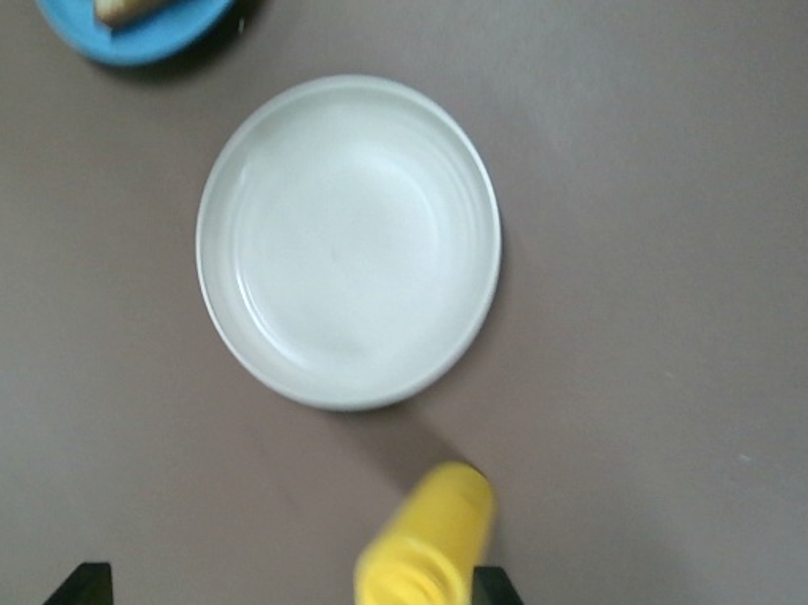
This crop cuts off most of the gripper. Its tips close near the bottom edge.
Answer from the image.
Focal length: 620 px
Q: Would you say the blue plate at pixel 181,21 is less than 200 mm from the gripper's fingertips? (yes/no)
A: No
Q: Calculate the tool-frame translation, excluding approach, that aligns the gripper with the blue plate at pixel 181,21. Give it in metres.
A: Left by 0.093 m, then up by 0.258 m
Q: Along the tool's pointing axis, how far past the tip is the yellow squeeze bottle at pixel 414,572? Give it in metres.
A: 0.101 m
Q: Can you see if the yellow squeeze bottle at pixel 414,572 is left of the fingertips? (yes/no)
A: No
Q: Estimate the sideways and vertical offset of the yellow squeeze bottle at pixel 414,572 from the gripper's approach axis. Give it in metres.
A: Right by 0.046 m, then down by 0.048 m
